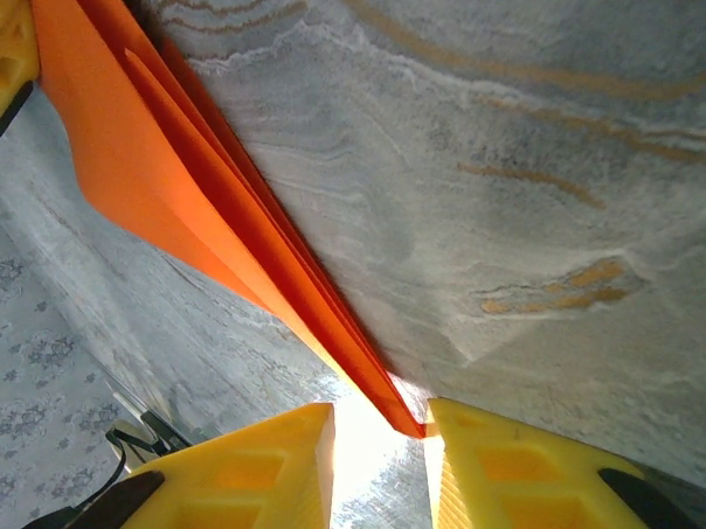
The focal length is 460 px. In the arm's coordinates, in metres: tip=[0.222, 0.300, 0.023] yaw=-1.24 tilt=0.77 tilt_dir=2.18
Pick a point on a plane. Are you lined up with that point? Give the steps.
Plane: at (175, 179)
Where the gripper would land, going straight down: (400, 402)
Error right in the picture ≈ -0.071 m
Error up in the picture ≈ 0.032 m
Picture right, in the arm's axes = (cos(yaw), sin(yaw)) = (cos(-1.24), sin(-1.24)) = (0.325, -0.946)
Picture up, in the arm's axes = (-sin(yaw), cos(yaw)) = (0.946, 0.325)
Move = error right × picture right + error up × picture up = -0.071 × (0.325, -0.946) + 0.032 × (0.946, 0.325) = (0.007, 0.078) m
Target = tip + move = (0.222, 0.300) + (0.007, 0.078) = (0.229, 0.378) m
Length of the move = √(0.007² + 0.078²) = 0.078 m
Lined up (within 0.02 m)? 0.078 ≥ 0.02, so no
